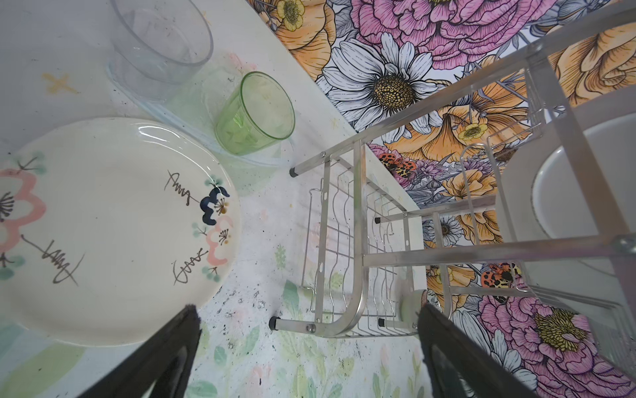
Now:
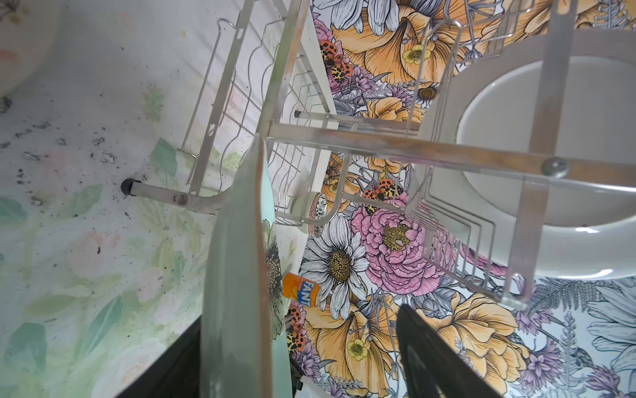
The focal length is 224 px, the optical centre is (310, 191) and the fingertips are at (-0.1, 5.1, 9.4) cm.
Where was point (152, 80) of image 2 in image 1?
[278, 242]
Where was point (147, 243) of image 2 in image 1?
[288, 372]
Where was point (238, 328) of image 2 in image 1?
out of view
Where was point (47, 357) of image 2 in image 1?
out of view
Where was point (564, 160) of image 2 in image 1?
[630, 236]
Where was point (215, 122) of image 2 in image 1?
[322, 261]
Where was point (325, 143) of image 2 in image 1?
[414, 260]
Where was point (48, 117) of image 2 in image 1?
[235, 287]
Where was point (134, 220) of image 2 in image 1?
[278, 351]
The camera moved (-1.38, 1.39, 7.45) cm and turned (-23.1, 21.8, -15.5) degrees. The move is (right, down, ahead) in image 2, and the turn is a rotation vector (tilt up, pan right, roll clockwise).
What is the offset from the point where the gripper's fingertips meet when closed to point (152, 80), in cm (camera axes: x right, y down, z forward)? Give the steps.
Same point in image 1: (278, 242)
Lens distortion: small, but non-square pixels can throw off triangulation
Depth: about 23.2 cm
Right of the camera: about -16.4 cm
Down from the camera: about -10.7 cm
Offset = (right, down, depth) - fingertips = (-16.4, -10.7, 23.2) - (-0.1, 5.1, 9.4) = (-16.3, -15.8, 13.8) cm
Between the fingers? no
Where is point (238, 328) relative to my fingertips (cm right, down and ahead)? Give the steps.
Same point in image 1: out of view, so can't triangulate
Depth: about 6.2 cm
Right of the camera: about -2.0 cm
Down from the camera: about 3.5 cm
Offset = (right, down, depth) - fingertips = (-2.0, 3.5, 6.2) - (-0.1, 5.1, 9.4) = (-1.9, -1.6, -3.2) cm
Between the fingers? no
